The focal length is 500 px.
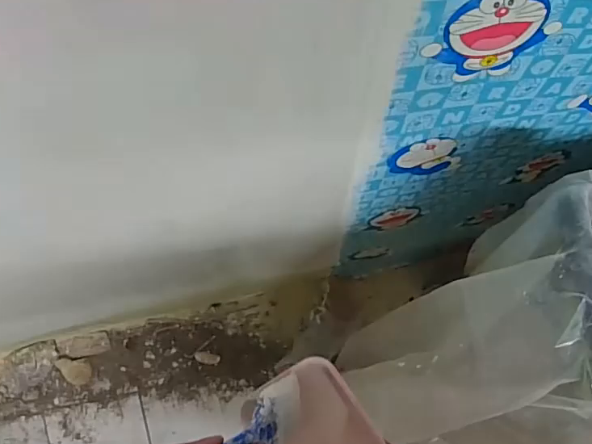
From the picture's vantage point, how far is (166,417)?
118.0 cm

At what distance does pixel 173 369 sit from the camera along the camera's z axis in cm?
121.8

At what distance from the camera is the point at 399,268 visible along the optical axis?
1.281 meters

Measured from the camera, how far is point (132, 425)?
1.177m

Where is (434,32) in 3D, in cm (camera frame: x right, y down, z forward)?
(10.8, -14.5, 34.7)

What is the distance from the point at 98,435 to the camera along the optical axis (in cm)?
116.9

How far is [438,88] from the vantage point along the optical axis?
17.18 inches

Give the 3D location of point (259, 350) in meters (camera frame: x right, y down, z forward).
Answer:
(-0.090, 0.326, 1.236)

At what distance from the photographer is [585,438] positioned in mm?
329

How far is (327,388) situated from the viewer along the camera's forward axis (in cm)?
52.4

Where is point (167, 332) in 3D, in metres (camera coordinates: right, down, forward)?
(-0.334, 0.285, 1.241)

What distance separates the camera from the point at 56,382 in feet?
3.934
